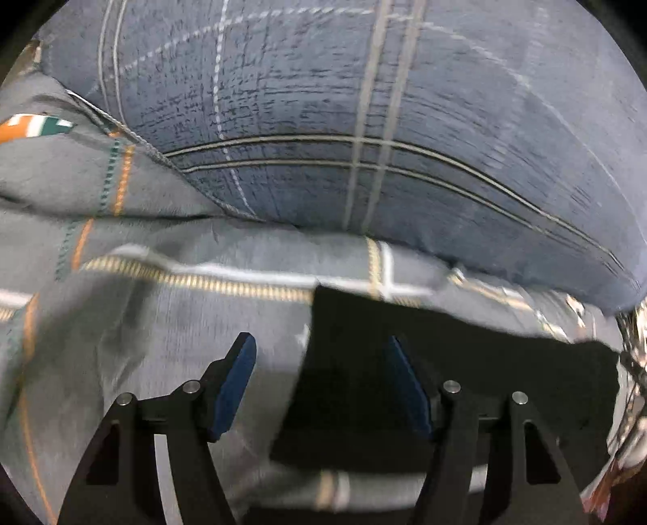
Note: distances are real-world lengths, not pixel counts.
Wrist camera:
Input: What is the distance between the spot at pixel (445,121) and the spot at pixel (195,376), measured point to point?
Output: About 19.1 centimeters, straight-line.
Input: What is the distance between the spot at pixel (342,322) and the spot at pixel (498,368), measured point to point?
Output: About 13.4 centimeters, straight-line.
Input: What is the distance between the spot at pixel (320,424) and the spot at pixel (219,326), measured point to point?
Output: About 8.0 centimeters, straight-line.
